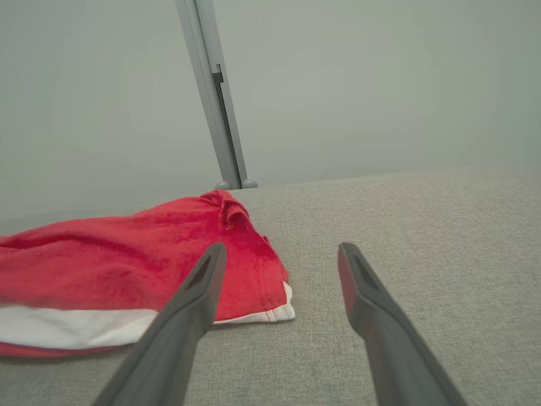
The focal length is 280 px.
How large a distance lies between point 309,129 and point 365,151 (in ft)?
0.48

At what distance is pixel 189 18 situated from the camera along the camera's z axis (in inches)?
22.60

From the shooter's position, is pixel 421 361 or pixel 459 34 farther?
pixel 459 34

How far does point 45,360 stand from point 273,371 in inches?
6.23

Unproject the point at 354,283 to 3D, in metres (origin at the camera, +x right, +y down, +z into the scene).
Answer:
(0.025, 0.025, 0.082)

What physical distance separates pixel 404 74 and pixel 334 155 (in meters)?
0.22

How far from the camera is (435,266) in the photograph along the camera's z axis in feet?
0.69

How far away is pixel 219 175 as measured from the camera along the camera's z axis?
0.74m

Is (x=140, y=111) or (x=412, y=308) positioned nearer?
(x=412, y=308)

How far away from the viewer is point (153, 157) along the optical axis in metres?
0.72

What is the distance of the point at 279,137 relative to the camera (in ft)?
2.23

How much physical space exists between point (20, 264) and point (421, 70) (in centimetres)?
70.5

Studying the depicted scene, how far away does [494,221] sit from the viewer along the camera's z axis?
0.836ft

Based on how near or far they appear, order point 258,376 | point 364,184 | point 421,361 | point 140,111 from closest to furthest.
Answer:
point 421,361 → point 258,376 → point 364,184 → point 140,111

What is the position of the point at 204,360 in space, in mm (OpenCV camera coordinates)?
(-41, 98, 166)

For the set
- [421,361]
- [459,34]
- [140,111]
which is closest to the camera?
[421,361]

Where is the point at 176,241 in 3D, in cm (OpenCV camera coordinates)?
(-7.3, 3.0, 21.7)

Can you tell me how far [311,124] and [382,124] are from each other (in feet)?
0.53

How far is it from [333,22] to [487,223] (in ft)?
1.58

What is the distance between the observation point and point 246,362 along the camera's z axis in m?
0.16

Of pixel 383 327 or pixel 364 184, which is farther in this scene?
pixel 364 184

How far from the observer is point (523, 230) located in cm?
23.9

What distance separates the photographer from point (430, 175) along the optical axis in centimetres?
37.8
